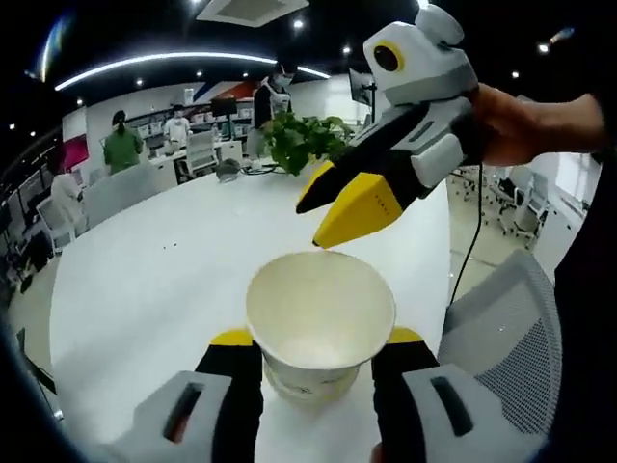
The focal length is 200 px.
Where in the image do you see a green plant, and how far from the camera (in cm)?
(299,140), 66.3 cm

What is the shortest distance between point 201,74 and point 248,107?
179.6 cm

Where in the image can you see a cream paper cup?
[320, 323]

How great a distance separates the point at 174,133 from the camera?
104.13 inches

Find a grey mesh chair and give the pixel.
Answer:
[511,318]

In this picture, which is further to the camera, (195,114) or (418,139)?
(195,114)

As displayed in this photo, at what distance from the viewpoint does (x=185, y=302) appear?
0.298 meters

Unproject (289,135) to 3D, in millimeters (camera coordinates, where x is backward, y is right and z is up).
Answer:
(-660, -83, 339)

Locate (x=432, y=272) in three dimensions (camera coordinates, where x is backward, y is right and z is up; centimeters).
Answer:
(-37.1, 25.0, -8.5)

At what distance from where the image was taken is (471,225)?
230.5 cm

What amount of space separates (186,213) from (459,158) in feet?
2.426

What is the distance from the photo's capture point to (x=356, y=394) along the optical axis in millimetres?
185

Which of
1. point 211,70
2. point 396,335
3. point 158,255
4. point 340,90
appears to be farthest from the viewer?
point 340,90

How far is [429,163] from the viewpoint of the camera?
3.44 inches

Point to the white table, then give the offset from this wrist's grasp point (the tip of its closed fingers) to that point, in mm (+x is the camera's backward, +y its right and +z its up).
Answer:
(145,280), offset (-204, -371, -57)

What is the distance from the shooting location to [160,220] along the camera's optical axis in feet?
1.869

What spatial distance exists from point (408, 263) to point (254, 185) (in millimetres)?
679

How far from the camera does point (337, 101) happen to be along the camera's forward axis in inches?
196.19

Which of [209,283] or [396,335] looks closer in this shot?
[396,335]

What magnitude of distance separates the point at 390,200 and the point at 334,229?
1.33 inches

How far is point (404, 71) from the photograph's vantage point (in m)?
0.100
